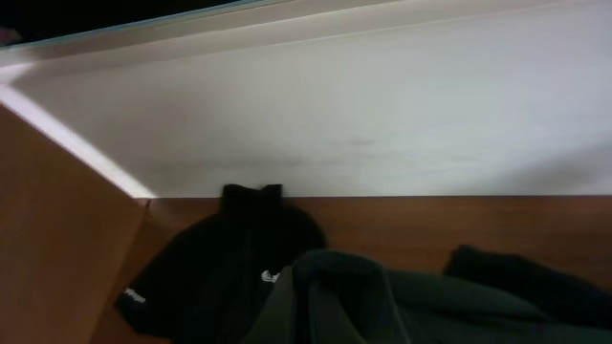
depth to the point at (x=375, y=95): 0.404 m
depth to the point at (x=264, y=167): 0.583 m
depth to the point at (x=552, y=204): 0.532 m
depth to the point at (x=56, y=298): 0.539 m
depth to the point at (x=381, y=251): 0.555 m
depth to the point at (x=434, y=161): 0.506 m
